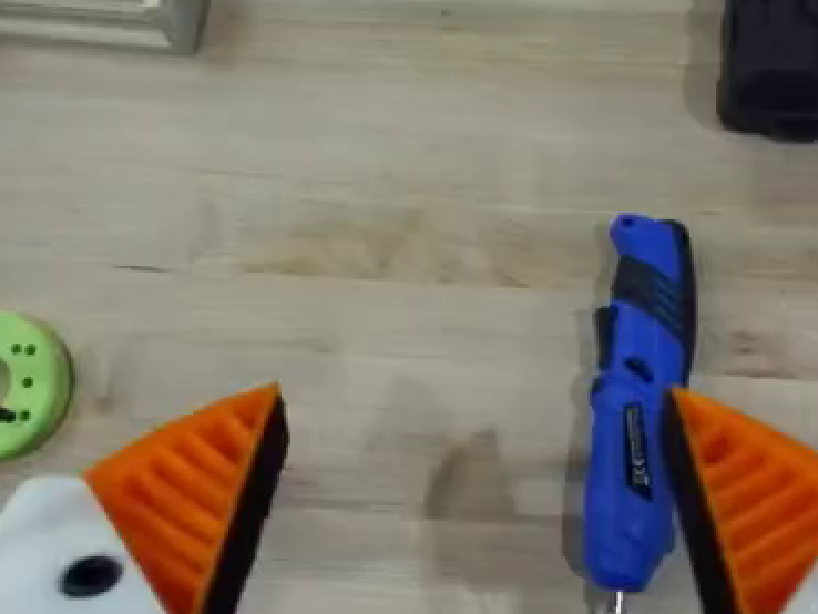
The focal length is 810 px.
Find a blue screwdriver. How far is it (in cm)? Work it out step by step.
Position in the image: (646, 324)
Opposite edges: (630, 593), (651, 219)
Span in pixels = √((651 − 630)² + (593 − 219)²) = 375 px
Real span ≈ 20.0 cm
Depth = focal length × real span ÷ span in pixels = 810 × 20.0 ÷ 375 = 43.2 cm
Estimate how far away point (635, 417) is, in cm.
42.0
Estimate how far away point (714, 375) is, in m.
0.46
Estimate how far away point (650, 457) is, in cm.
41.6
